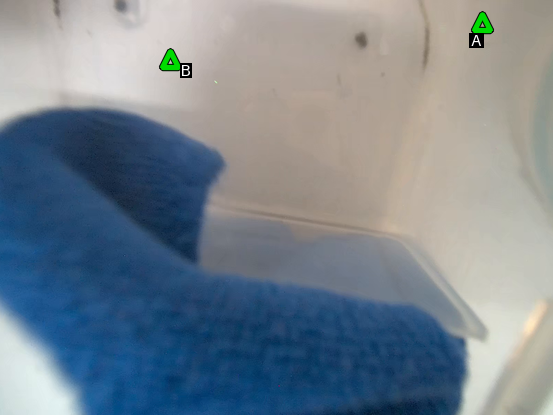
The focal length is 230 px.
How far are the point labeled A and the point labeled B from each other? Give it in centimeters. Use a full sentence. As the crow flies, the point labeled A to the point labeled B is 10.5 centimetres.
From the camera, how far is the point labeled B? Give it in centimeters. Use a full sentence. From where the picture was taken, the point labeled B is about 8.4 centimetres away.
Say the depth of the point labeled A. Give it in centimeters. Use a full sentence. By my estimate, the point labeled A is 6.9 centimetres from the camera.
